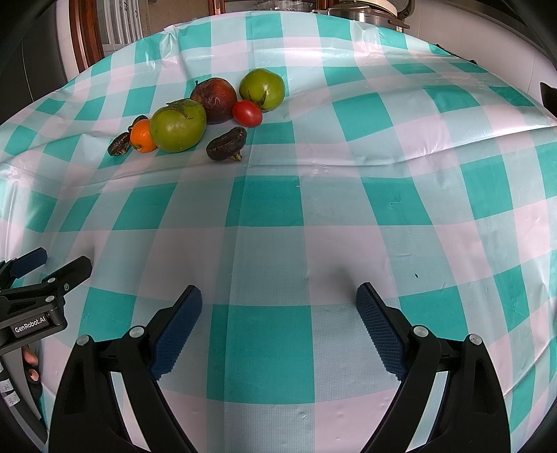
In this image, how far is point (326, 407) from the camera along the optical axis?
0.266 feet

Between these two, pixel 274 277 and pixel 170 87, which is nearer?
pixel 274 277

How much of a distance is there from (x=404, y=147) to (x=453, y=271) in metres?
0.131

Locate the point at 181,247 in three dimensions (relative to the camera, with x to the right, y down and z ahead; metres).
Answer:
(-0.070, 0.011, 0.142)

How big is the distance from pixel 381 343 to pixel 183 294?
0.097 meters

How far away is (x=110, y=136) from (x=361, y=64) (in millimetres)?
421

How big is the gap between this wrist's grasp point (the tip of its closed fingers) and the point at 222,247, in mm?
49

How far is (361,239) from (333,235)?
21 millimetres

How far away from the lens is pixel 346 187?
17.6cm

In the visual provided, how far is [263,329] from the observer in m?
0.109

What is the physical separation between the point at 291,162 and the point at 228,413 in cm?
20.3

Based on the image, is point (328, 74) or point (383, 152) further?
point (328, 74)

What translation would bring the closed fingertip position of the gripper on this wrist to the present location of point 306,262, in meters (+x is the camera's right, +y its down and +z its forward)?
(0.016, -0.017, 0.005)

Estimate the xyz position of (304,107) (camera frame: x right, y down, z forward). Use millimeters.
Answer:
(32, -159, 241)

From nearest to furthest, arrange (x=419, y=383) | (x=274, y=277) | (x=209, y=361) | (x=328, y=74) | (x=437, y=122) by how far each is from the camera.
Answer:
(x=419, y=383)
(x=209, y=361)
(x=274, y=277)
(x=437, y=122)
(x=328, y=74)

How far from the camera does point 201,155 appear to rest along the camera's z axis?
0.212 metres

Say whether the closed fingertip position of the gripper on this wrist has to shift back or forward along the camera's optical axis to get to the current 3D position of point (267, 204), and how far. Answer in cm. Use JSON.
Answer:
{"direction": "forward", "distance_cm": 3.6}

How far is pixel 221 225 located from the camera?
0.502ft

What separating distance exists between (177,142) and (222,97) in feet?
0.284

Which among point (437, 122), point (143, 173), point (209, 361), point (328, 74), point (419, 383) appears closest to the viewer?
point (419, 383)

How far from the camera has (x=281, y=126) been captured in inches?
9.69

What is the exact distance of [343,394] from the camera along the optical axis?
0.085 m

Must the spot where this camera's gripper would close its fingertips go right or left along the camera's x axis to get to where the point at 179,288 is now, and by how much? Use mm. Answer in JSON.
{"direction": "left", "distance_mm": 65}

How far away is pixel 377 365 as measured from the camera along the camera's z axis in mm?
93

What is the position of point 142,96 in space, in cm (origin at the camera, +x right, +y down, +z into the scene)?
(-23.3, -22.9, 25.5)

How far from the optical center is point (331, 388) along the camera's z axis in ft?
0.287

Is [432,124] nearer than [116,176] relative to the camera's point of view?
Yes
